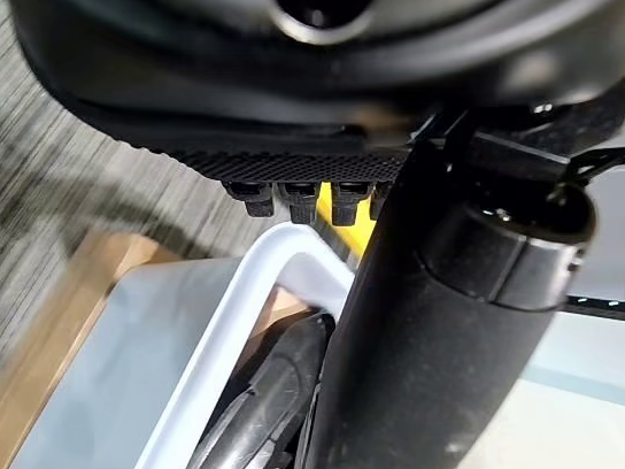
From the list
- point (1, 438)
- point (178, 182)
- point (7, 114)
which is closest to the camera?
point (1, 438)

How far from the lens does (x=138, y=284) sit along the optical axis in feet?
1.422

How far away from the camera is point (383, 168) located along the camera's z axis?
9.1cm

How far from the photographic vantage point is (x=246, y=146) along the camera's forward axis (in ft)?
0.223

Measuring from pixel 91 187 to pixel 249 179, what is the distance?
24.26 inches

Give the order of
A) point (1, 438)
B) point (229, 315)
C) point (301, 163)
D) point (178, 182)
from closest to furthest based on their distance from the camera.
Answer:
point (301, 163)
point (229, 315)
point (1, 438)
point (178, 182)

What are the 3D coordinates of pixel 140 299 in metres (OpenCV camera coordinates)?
(-0.199, 0.076, 0.411)

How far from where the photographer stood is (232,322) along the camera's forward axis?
11.11 inches

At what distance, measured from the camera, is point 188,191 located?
28.97 inches

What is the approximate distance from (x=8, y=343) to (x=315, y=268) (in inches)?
19.37

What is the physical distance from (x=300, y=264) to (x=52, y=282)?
0.444 meters

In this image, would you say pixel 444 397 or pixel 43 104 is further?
pixel 43 104

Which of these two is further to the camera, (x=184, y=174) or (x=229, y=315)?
(x=184, y=174)

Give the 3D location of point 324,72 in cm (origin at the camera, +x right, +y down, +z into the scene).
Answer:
(0.2, -2.3, 5.0)

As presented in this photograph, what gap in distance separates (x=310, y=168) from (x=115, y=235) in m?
0.524

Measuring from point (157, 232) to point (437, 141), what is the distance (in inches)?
27.88

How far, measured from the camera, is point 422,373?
0.067 metres

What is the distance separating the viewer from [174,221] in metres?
0.713

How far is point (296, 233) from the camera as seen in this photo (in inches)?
12.86

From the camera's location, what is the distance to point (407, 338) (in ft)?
0.214

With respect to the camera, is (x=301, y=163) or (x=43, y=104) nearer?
(x=301, y=163)

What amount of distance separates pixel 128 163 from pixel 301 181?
2.114ft

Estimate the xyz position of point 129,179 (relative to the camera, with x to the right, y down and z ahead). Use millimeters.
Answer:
(-328, -96, 648)
